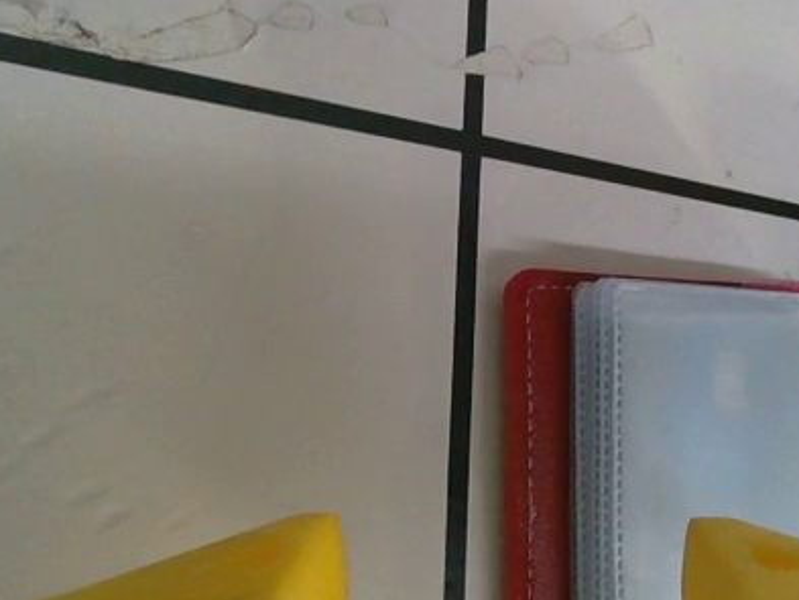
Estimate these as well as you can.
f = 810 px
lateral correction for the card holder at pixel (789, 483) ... right
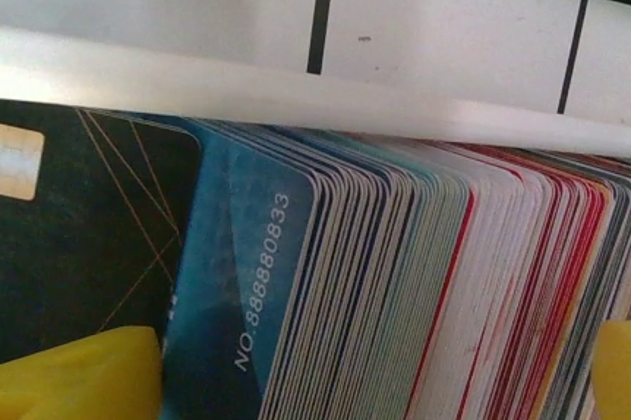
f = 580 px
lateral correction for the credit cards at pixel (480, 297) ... right
